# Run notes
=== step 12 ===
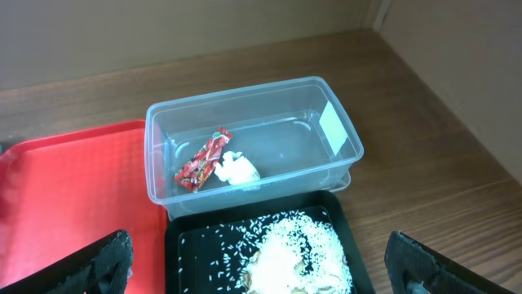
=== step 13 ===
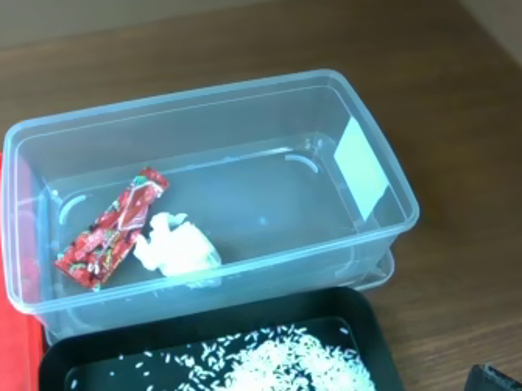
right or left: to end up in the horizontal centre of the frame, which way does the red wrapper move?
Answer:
right
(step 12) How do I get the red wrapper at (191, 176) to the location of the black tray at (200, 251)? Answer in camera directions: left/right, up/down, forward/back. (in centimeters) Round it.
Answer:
3cm right; 11cm down; 5cm back
